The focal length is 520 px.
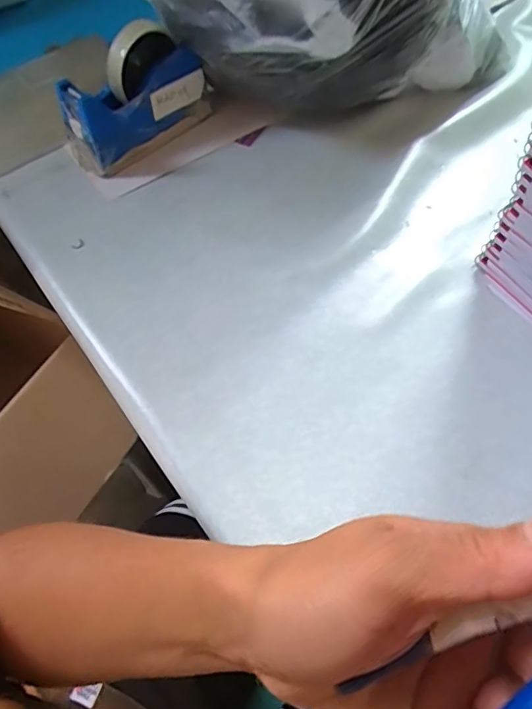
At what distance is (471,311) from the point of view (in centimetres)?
47.9

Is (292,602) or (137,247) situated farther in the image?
(137,247)

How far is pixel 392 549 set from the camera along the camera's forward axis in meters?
0.146

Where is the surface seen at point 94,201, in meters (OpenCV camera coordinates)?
(-0.181, -0.162, 0.548)

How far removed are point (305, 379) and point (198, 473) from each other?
11.9 centimetres

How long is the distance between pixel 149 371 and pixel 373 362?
0.195m

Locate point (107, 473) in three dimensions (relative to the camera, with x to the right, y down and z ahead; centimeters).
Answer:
(-18.5, 13.9, 60.4)

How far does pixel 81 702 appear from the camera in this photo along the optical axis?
41.1 cm

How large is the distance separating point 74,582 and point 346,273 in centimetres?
35.8

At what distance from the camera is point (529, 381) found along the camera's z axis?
43.3 cm

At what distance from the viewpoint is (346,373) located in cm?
44.4

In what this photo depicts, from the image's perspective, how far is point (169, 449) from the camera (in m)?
0.417

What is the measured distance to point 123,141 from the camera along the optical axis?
1.824ft

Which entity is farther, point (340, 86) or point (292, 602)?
point (340, 86)

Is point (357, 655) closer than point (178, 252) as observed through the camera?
Yes

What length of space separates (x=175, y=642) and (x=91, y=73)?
599 mm

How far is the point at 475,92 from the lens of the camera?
0.638 metres

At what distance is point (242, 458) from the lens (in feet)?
1.335

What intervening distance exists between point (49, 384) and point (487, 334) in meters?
0.460

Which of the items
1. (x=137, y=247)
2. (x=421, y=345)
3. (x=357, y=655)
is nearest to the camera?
(x=357, y=655)

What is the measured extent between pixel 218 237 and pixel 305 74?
185 mm

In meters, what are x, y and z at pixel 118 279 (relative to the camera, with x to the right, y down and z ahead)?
(-0.142, -0.072, 0.498)

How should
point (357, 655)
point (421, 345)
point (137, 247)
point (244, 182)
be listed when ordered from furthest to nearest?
point (244, 182)
point (137, 247)
point (421, 345)
point (357, 655)
